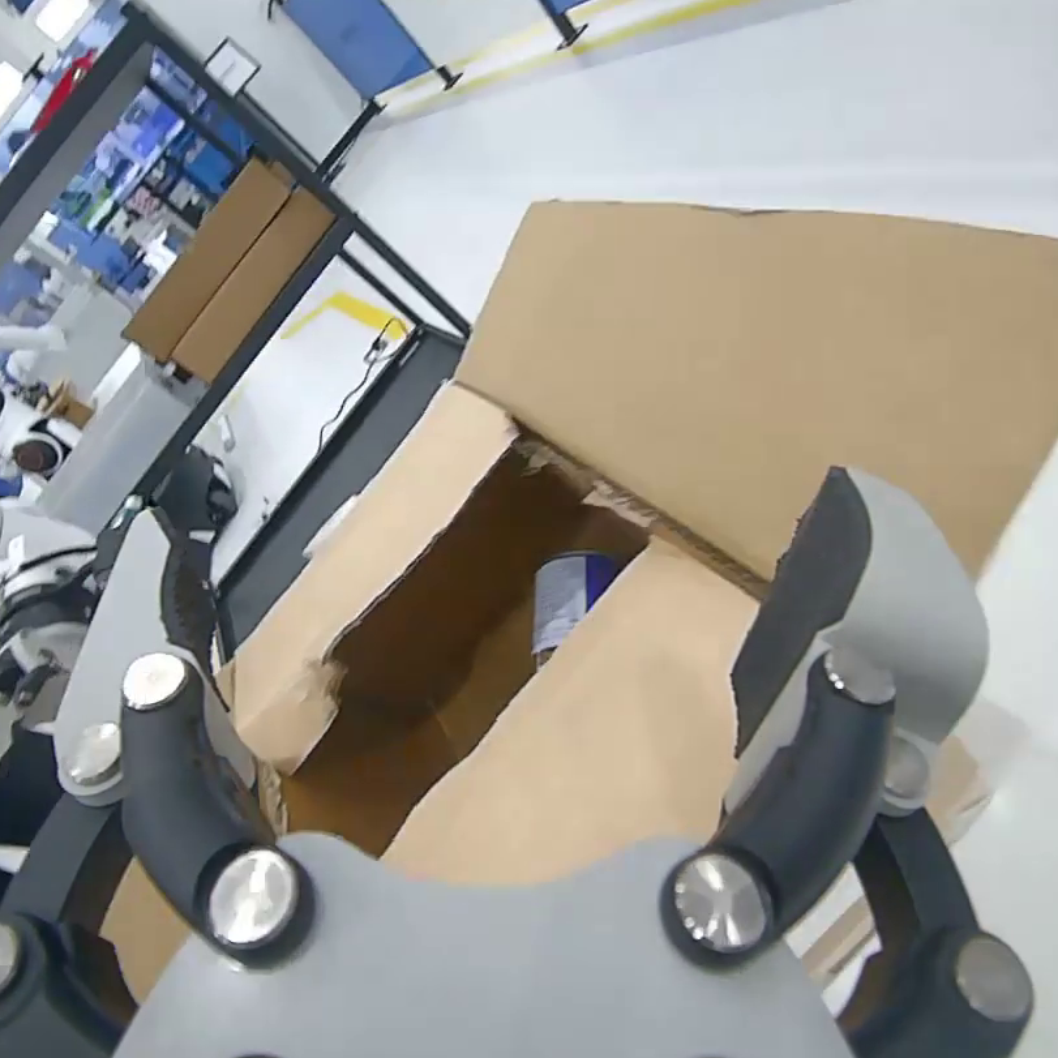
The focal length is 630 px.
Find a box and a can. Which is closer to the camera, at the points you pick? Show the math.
Box: pixel (232, 226), depth: about 87.1 cm
Can: pixel (574, 579), depth: about 37.2 cm
Comparison: 37.2 < 87.1
Closer to the camera: can
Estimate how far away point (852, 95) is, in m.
1.46
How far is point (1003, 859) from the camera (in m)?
0.24
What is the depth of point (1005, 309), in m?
0.16
